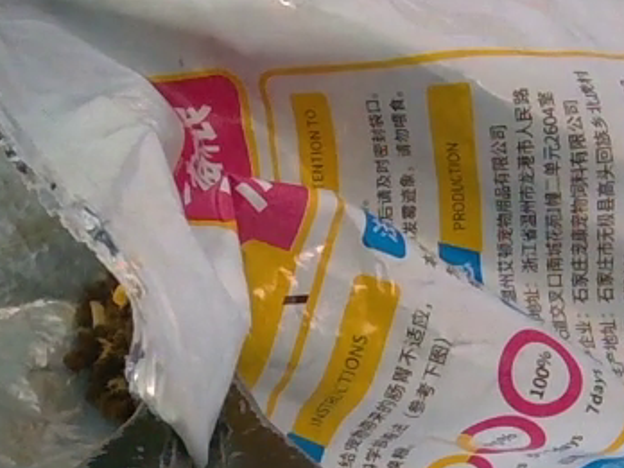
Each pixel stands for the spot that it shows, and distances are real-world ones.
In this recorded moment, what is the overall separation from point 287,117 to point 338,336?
57mm

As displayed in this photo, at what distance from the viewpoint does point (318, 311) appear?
16.1cm

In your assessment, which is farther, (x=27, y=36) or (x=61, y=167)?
(x=27, y=36)

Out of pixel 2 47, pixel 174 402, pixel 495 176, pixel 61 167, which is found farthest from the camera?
pixel 495 176

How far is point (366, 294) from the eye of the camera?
0.542 feet

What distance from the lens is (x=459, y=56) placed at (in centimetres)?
18.2

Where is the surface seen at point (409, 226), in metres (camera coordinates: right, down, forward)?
(0.022, -0.001, 0.185)

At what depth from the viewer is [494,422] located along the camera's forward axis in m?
0.17

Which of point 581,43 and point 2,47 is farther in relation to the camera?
point 581,43

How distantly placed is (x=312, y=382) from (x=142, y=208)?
5.7cm

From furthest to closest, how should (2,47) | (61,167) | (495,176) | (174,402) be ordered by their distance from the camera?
(495,176) → (2,47) → (61,167) → (174,402)

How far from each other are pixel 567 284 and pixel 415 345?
4.6 cm

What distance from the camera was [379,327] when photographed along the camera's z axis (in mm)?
164

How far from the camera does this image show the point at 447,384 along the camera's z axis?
16.7cm

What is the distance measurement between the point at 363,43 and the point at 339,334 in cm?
6.7

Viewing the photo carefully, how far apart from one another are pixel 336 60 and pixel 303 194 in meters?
0.04

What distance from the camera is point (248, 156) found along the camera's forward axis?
18.1 cm

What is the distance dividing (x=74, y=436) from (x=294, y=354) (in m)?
0.15

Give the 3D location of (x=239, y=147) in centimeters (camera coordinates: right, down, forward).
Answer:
(-1.7, -2.0, 18.1)

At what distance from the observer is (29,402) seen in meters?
0.27

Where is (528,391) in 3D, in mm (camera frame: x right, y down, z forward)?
(46, 34, 172)

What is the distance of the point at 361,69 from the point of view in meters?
0.18
